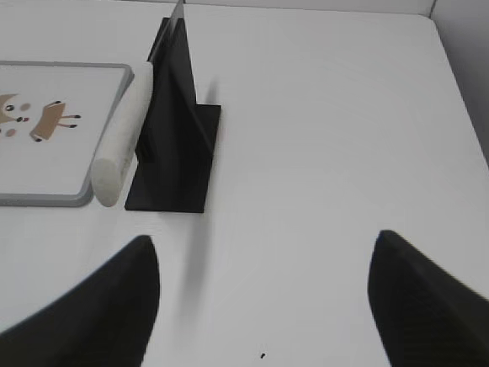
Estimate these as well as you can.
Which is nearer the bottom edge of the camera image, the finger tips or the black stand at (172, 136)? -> the finger tips
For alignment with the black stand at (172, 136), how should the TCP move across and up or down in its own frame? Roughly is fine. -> left by 8 centimeters, down by 5 centimeters
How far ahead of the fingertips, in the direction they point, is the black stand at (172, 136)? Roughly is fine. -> about 27 centimeters
